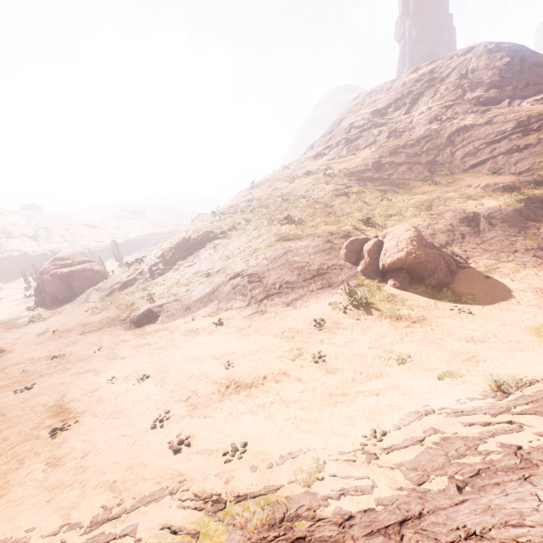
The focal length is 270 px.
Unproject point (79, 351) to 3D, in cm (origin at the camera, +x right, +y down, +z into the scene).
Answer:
(-1050, 438, 1484)

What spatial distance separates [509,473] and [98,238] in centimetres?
8867

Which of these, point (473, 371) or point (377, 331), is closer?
point (473, 371)

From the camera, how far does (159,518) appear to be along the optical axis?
489 cm

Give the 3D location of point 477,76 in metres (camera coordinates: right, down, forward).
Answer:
(26.17, -24.77, 34.53)

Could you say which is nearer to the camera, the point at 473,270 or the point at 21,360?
the point at 473,270

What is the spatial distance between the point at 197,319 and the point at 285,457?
36.1ft

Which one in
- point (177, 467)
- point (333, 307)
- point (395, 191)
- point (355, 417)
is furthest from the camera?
point (395, 191)

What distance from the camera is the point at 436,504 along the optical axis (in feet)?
12.4

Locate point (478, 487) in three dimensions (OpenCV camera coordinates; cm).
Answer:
(294, 306, 385)

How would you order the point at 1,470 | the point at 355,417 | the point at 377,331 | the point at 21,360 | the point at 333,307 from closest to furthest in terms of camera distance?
the point at 355,417, the point at 1,470, the point at 377,331, the point at 333,307, the point at 21,360

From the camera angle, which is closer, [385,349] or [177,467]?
[177,467]

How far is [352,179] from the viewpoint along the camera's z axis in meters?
26.8

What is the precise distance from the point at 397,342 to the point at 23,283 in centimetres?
6627

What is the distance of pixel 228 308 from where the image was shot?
51.5 feet

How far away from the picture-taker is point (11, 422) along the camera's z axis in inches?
392

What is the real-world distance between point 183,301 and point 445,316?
14.1 meters

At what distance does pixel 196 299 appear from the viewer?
17000 millimetres

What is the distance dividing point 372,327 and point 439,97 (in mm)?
38092

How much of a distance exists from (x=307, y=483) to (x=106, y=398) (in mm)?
8970

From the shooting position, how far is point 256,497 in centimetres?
491

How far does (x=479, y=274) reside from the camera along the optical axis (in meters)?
13.8

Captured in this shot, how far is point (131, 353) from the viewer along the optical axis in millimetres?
13734
